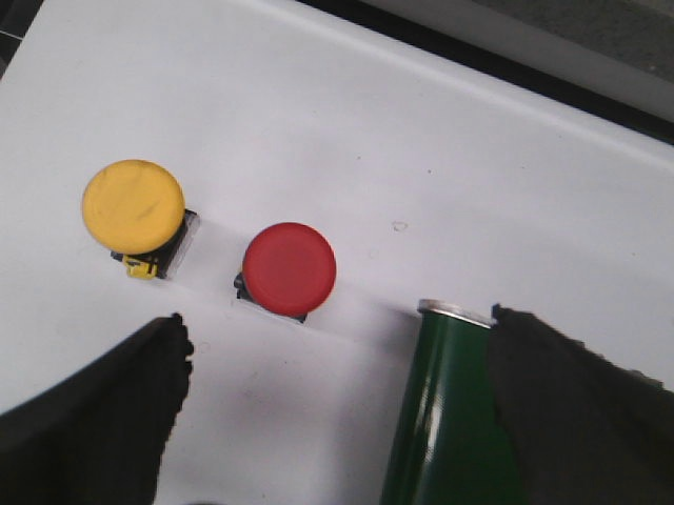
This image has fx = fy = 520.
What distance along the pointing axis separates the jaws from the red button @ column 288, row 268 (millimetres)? 95 millimetres.
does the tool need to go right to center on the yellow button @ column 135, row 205 No.
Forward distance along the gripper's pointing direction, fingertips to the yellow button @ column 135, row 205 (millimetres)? 100 millimetres.
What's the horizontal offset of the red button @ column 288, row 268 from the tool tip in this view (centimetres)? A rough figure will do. Left by 2 centimetres.
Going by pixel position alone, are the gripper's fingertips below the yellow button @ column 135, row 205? Yes.
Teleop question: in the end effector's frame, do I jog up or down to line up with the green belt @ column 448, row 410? Down.
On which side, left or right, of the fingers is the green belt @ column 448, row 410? Right.
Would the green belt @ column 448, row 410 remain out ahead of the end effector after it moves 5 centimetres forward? Yes.
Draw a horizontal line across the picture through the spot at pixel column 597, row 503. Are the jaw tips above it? Yes.
